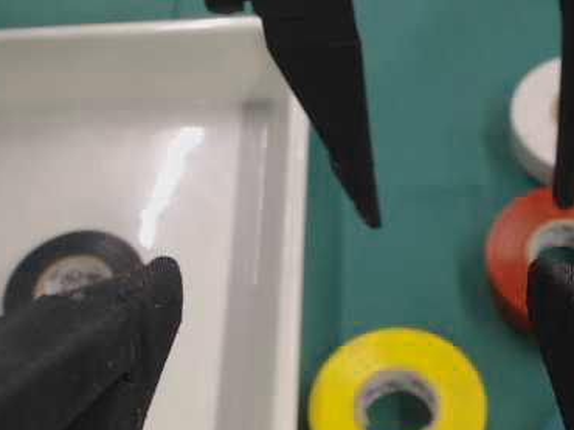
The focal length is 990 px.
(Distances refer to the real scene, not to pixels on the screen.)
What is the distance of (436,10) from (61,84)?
21.2 centimetres

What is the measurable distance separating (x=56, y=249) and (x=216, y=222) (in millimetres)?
78

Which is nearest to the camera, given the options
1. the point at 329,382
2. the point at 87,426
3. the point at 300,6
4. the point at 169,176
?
the point at 87,426

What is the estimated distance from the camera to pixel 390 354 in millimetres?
421

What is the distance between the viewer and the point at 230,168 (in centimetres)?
51.3

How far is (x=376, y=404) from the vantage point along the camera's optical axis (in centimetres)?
42.9

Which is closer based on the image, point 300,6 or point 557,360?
point 557,360

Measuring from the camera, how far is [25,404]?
4.10 inches

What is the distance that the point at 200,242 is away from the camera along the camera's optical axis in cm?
48.9

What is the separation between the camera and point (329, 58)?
25.3 cm

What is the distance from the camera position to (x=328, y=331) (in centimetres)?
45.3

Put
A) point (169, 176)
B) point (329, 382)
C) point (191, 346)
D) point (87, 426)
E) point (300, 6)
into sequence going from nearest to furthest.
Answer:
1. point (87, 426)
2. point (300, 6)
3. point (329, 382)
4. point (191, 346)
5. point (169, 176)

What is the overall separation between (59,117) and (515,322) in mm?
271

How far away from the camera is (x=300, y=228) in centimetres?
43.7

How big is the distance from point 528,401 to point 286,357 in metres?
0.110

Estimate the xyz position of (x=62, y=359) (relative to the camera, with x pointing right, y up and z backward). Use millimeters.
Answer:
(-26, -17, -114)

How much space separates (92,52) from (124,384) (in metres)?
0.408

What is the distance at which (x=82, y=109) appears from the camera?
21.55 inches

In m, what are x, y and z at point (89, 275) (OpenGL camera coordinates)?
(-0.093, -0.029, -0.471)

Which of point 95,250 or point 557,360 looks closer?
point 557,360

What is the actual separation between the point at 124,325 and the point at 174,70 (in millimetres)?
407

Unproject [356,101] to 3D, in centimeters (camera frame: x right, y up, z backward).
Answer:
(1.8, 3.0, -26.2)
